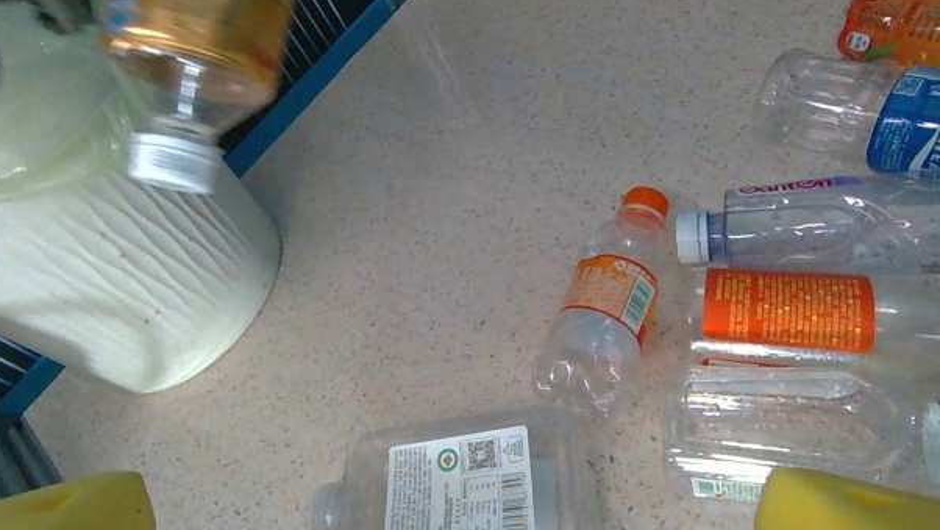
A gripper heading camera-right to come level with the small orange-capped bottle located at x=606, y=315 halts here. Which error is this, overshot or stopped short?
stopped short
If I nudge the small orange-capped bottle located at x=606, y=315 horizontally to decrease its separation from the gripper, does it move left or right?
left
